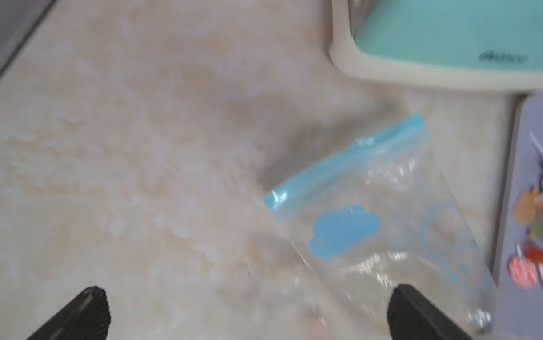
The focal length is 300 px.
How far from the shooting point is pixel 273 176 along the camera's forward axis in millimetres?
280

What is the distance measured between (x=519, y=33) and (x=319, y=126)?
0.592 feet

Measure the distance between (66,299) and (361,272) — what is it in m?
0.249

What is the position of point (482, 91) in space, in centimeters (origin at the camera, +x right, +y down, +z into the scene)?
(21.3, -7.7, 31.9)

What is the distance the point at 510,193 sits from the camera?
300 millimetres

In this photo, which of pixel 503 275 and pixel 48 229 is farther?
pixel 503 275

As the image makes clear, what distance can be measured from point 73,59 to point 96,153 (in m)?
0.095

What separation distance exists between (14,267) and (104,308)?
0.713 ft

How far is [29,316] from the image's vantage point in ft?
0.771

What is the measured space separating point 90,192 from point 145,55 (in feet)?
0.437

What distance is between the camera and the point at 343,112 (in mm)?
299

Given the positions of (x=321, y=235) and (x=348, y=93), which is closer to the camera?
(x=321, y=235)

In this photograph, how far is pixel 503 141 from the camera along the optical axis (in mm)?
316

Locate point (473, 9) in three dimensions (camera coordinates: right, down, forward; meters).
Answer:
(0.152, -0.115, 0.232)

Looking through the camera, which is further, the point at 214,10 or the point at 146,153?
the point at 214,10

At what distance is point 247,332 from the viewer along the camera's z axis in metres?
0.259

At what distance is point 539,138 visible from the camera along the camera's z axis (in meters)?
0.319

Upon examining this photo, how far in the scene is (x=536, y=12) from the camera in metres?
0.241

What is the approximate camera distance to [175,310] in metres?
0.252

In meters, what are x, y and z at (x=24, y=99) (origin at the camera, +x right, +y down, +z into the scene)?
(-0.235, -0.063, 0.257)

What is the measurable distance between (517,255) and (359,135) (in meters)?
0.168
